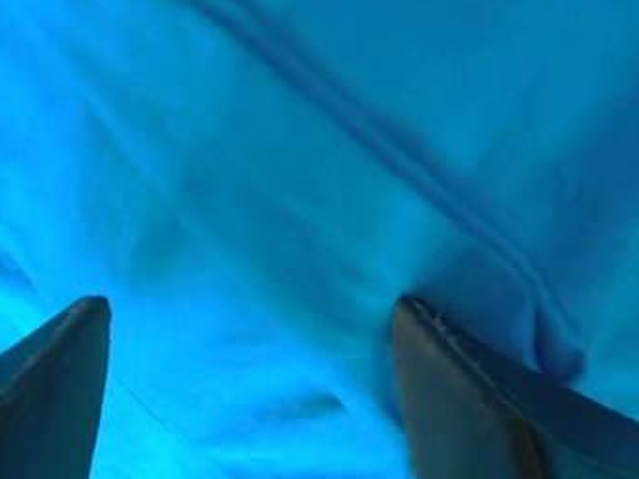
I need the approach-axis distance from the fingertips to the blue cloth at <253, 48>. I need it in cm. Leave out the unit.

2.1

